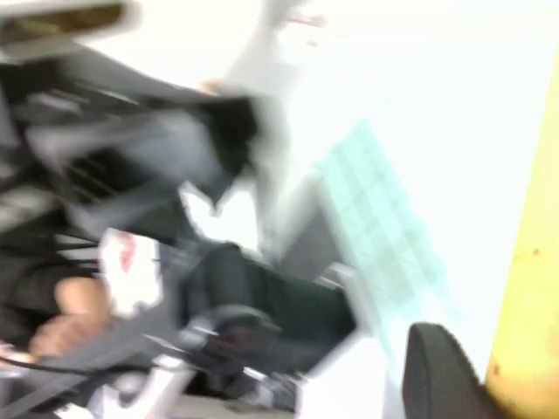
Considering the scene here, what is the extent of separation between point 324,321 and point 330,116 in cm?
29.1

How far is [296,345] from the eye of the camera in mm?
483

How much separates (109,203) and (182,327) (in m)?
0.260

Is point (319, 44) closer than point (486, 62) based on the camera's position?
No

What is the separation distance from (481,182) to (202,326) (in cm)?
26.6

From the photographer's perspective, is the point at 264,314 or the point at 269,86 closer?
the point at 264,314

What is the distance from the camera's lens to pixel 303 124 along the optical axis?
723 mm

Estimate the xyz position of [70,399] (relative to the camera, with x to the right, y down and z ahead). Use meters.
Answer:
(-0.195, 0.168, 0.503)

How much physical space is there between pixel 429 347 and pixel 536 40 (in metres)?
0.431

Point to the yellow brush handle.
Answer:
(528, 288)

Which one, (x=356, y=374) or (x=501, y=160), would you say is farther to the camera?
(x=356, y=374)

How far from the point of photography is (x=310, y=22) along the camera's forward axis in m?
0.767

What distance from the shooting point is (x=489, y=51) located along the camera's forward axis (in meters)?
0.486

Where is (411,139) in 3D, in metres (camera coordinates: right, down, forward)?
(0.137, -0.084, 0.541)

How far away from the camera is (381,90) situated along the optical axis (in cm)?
59.6

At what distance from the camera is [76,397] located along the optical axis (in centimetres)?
50.2

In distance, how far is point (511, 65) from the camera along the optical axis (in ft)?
1.518

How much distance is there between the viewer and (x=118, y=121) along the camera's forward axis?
20.3cm
